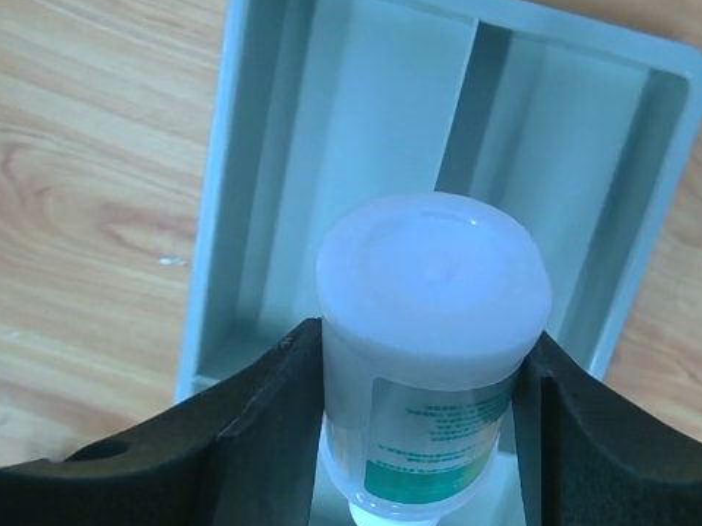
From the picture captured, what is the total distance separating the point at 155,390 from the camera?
0.928 feet

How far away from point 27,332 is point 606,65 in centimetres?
25.4

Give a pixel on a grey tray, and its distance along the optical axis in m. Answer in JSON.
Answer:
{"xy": [272, 120], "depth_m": 0.232}

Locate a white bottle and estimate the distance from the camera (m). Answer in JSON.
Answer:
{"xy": [432, 287], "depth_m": 0.117}

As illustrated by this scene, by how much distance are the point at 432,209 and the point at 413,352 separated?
30 millimetres

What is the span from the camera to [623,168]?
21.2cm

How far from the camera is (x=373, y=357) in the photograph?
116mm

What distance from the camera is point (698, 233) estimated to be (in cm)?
21.4

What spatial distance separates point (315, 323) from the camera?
13.8cm

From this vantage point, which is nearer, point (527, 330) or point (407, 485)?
point (527, 330)

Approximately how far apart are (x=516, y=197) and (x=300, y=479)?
0.14 metres

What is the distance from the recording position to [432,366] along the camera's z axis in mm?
114

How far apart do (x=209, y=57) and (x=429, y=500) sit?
168mm

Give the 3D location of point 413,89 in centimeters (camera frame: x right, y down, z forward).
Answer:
(2.2, -6.1, 21.8)

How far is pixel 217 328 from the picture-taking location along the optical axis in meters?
0.24

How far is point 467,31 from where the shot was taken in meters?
0.21

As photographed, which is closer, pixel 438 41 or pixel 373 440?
pixel 373 440

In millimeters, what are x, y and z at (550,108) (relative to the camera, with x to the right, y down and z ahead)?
(70, -54, 211)

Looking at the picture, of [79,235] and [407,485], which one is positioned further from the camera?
[79,235]
